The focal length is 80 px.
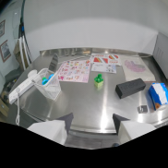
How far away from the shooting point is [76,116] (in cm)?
29.5

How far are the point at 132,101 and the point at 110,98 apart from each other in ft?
0.35

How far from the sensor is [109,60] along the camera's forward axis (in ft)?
1.77

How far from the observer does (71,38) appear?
0.59 m

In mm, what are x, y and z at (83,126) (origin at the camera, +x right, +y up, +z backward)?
(-5, -154, -267)

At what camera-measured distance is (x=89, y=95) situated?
0.36 metres

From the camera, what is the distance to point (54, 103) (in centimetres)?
34.3

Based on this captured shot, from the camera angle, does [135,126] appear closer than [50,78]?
Yes

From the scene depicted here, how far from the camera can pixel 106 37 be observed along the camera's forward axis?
1.764 feet

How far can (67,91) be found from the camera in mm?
385

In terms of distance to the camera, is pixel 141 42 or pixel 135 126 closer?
pixel 135 126

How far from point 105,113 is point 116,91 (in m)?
0.12

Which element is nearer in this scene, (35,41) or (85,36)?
(85,36)

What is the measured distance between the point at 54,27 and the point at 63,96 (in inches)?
23.04

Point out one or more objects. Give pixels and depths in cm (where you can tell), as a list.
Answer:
- long black box (130,88): 31.5 cm
- pink sheet (136,67): 45.5 cm
- steel table (87,102): 33.5 cm
- clear bin (48,83)
- small dark flat block (142,109): 25.9 cm
- green toy (98,81): 36.7 cm

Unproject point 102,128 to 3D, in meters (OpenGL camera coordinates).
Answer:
(0.060, -0.162, -0.252)

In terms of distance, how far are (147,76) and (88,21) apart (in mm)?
567

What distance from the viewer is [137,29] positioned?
40.8 centimetres
